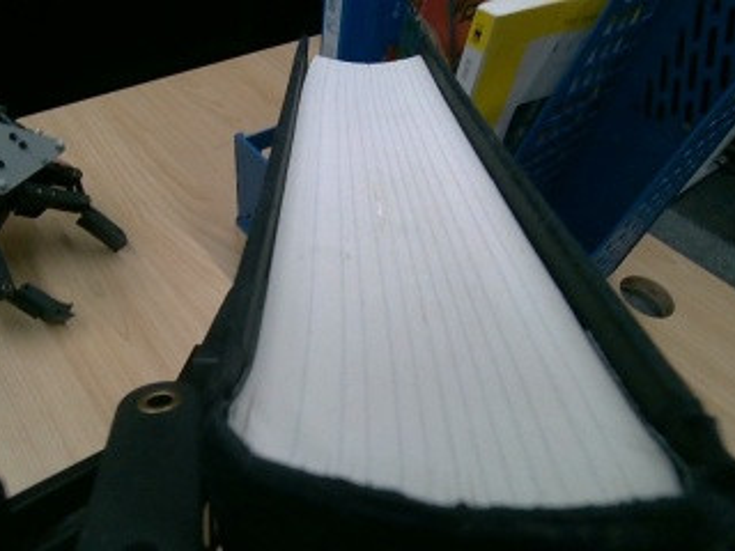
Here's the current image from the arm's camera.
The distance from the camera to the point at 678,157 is 30.1 centimetres.
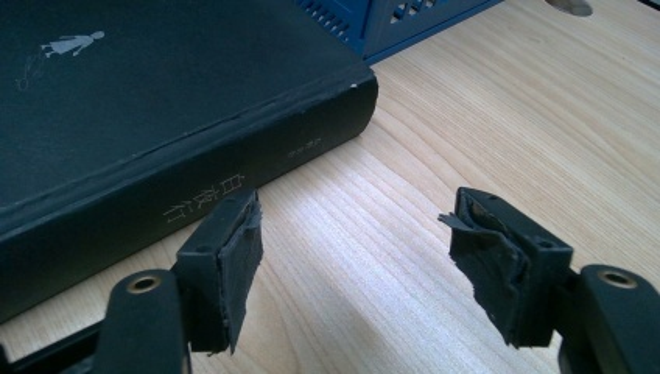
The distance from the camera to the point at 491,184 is 18.1 centimetres.
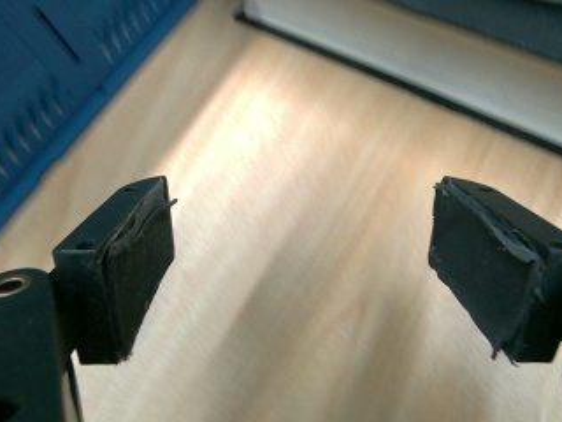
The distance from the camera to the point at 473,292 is 8.7 centimetres.
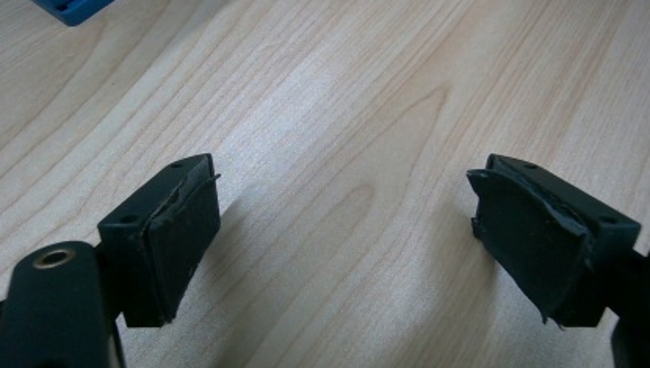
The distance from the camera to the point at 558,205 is 6.3 centimetres.
